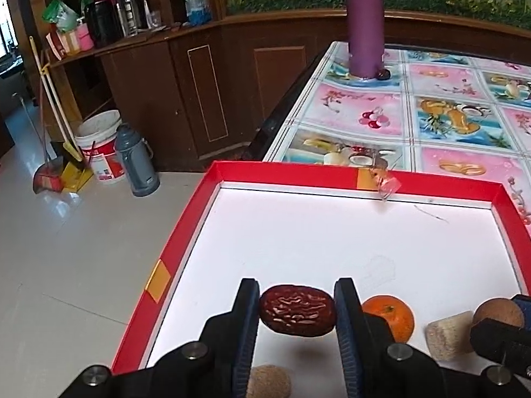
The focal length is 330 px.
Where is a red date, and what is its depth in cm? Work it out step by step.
Position in the image: (295, 310)
Edges: (294, 336), (300, 285)
Size in the image = √((300 − 294)² + (336 − 285)²) = 51 px
Real size ≈ 1.8 cm
Distance = focal length × real size ÷ size in the image = 330 × 1.8 ÷ 51 = 11.6 cm
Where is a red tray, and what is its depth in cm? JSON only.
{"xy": [355, 176], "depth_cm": 27.0}
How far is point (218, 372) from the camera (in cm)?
7.3
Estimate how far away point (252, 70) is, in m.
1.377
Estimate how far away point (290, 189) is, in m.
0.284
